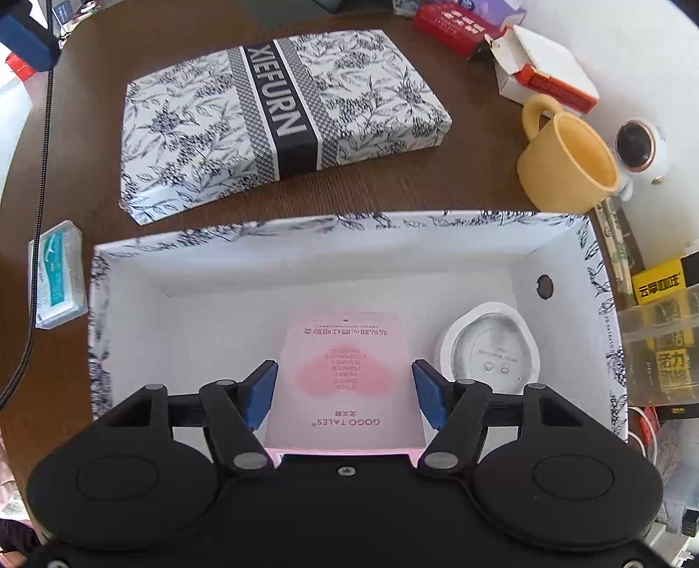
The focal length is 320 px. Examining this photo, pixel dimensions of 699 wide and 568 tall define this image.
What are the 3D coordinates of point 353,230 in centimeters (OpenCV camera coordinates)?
(0.5, -3.3, 18.8)

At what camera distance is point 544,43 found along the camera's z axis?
342mm

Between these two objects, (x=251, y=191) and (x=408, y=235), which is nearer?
(x=408, y=235)

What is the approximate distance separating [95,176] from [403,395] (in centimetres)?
38.5

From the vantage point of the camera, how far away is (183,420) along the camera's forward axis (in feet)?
0.27

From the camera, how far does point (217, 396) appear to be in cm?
8.2

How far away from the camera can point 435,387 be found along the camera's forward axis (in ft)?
0.34

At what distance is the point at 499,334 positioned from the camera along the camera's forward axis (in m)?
0.24

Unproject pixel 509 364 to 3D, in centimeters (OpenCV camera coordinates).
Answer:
(13.0, 6.1, 22.8)

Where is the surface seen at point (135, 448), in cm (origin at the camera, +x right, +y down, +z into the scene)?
(-4.2, 3.3, 5.0)

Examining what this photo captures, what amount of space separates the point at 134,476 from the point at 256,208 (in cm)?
25.8

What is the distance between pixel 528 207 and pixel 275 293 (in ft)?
0.90

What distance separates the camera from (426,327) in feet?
0.81

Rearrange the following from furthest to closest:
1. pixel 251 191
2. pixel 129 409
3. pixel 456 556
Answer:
pixel 251 191 → pixel 129 409 → pixel 456 556

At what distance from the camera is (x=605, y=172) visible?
0.847 feet

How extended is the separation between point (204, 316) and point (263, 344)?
5.2cm

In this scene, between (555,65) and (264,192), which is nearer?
(264,192)

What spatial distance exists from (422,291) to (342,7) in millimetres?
499

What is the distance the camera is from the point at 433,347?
0.795ft

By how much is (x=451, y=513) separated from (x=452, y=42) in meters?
0.58

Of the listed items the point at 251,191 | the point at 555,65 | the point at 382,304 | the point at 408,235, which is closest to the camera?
the point at 408,235

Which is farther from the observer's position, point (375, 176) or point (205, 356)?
point (375, 176)

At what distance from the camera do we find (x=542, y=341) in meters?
0.23
